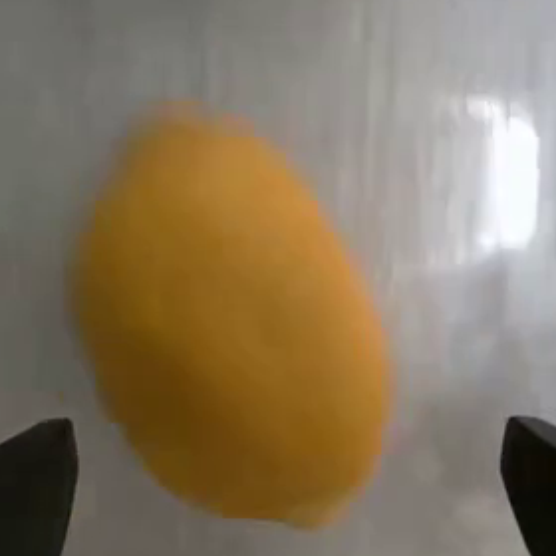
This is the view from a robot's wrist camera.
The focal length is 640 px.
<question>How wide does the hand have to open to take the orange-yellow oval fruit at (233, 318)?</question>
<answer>Around 7.0 centimetres</answer>
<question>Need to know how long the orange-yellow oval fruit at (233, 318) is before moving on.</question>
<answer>Around 10.4 centimetres</answer>
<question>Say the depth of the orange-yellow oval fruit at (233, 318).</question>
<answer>Around 15.5 centimetres</answer>
